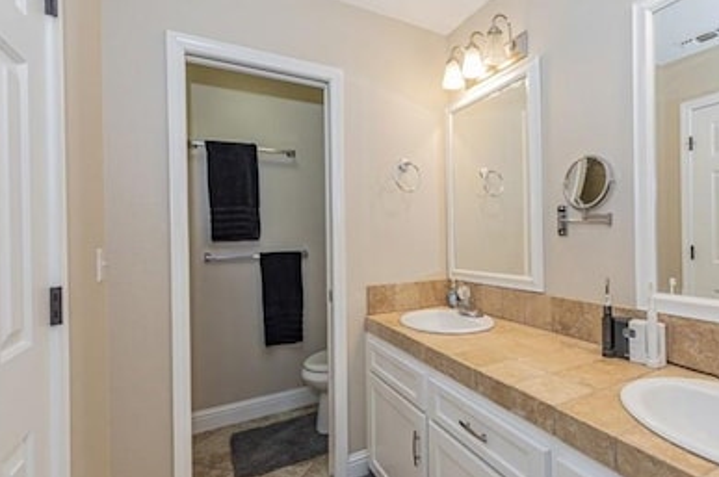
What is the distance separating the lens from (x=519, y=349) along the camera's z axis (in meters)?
1.45

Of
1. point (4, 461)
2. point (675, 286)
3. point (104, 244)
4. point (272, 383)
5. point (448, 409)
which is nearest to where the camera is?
point (4, 461)

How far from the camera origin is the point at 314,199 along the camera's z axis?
10.6 ft

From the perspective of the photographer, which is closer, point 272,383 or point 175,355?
point 175,355

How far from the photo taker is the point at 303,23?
2.07 meters

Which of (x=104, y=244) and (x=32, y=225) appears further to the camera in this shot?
(x=104, y=244)

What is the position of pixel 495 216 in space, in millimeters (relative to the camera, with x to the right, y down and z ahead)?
(707, -114, 1997)

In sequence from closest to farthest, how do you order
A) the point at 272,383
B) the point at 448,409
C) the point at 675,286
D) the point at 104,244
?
1. the point at 675,286
2. the point at 448,409
3. the point at 104,244
4. the point at 272,383

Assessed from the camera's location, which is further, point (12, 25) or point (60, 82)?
point (60, 82)

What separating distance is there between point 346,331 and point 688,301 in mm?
1501

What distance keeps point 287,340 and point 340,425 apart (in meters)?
1.03

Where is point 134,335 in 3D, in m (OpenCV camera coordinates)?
(-0.84, 0.37, 1.80)

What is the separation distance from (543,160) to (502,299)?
698mm

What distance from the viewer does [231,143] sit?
2872 millimetres

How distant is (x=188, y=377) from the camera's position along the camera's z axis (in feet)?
6.19

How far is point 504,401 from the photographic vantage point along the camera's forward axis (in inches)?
44.5

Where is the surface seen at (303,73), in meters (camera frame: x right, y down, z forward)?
(-0.23, -0.80, 2.06)

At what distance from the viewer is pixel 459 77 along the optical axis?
6.86ft

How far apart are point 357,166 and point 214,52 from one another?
79 cm

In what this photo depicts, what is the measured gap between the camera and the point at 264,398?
306 centimetres

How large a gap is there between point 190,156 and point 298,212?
0.77m

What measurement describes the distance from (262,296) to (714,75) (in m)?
2.77

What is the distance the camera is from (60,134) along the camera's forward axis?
1.22m
